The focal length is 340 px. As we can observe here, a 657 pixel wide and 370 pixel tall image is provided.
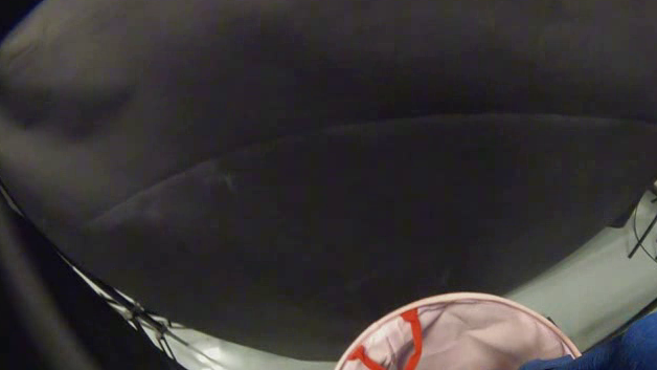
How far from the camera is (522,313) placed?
355 millimetres

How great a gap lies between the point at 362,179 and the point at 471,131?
16.4 centimetres

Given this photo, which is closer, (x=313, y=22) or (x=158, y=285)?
(x=313, y=22)

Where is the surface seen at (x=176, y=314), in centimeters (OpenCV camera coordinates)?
(-31.8, 26.0, 57.3)

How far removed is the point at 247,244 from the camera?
49.2 cm

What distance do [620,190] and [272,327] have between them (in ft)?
2.563

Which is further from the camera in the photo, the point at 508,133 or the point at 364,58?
the point at 508,133

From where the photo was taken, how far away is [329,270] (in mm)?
551

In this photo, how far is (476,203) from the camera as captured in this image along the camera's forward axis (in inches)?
19.51

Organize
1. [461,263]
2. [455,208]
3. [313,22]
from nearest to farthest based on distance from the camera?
[313,22], [455,208], [461,263]

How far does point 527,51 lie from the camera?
345 mm

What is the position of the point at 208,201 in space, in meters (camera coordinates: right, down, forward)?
(-0.164, 0.017, 0.440)

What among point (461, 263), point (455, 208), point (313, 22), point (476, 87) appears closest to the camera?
point (313, 22)

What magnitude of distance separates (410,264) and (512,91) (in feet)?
1.226

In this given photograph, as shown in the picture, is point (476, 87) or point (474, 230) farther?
point (474, 230)

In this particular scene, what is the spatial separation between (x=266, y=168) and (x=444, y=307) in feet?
1.055

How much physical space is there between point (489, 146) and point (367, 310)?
1.456ft

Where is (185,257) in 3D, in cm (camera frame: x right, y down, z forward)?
(-23.0, 11.2, 48.7)

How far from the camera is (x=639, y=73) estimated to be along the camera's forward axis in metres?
0.318

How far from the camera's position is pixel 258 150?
410 millimetres

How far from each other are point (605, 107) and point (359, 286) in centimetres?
55.1

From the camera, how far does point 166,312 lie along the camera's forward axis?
56.6cm

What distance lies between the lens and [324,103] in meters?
0.386
